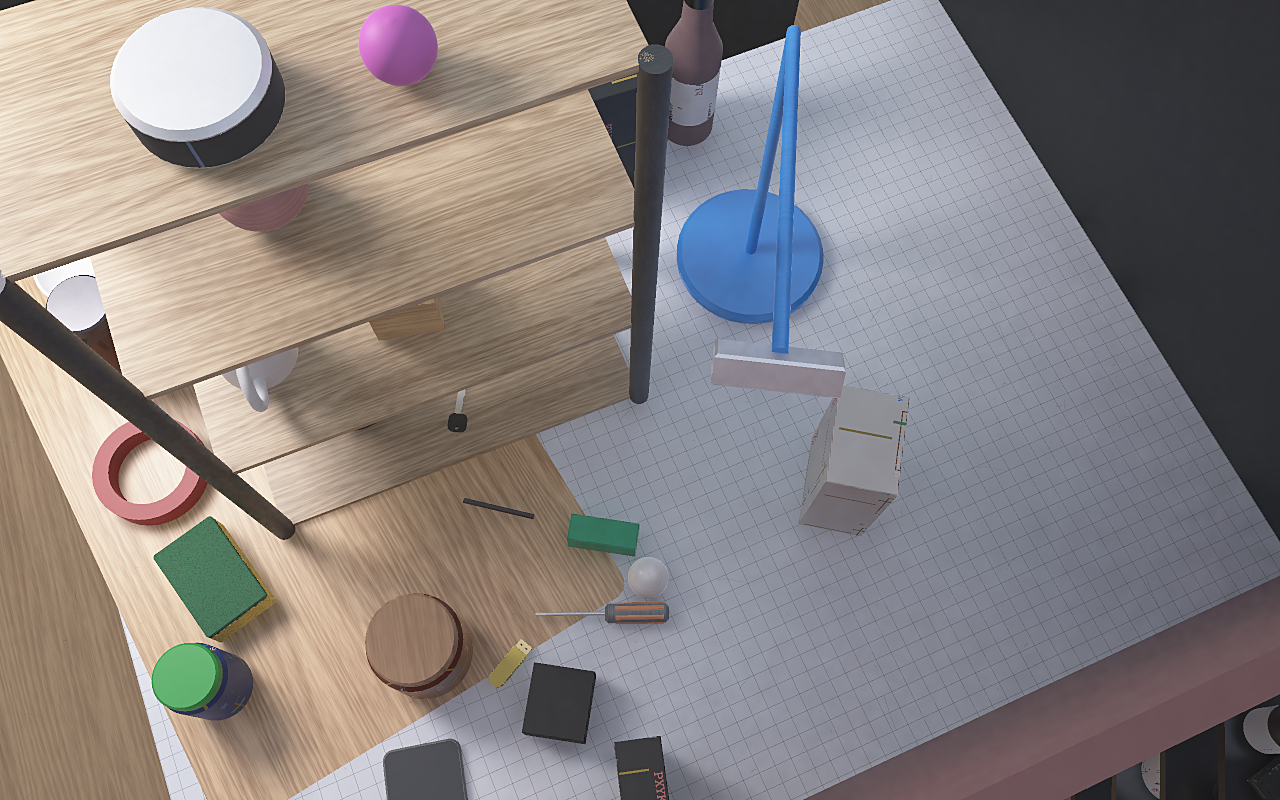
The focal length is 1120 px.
<question>Depth of the screwdriver located at x=626, y=613 from the viewer? Report lengths in centimeters.</question>
<answer>107.7 cm</answer>
<question>Can you tell if the ball located at x=398, y=45 is closer to the camera than the box located at x=559, y=703? Return a boolean.</question>
<answer>true</answer>
<question>Estimate the camera's range to the surface at x=1099, y=784. Report lengths in centimeters.</question>
<answer>188.6 cm</answer>
<question>Compute the depth of the surface at x=736, y=46 in camera coordinates. Report lengths in centimeters.</question>
<answer>182.0 cm</answer>
<question>Distance between the ball located at x=398, y=45 and the screwdriver located at x=626, y=613 please
Report lengths in centimeters.</question>
<answer>63.0 cm</answer>
<question>quick q: the surface at x=260, y=210 farther from cam than the surface at x=156, y=693? Return a boolean.</question>
<answer>false</answer>
<question>camera to the surface at x=1220, y=743 longer than camera to the surface at x=172, y=511? Return a boolean.</question>
<answer>true</answer>
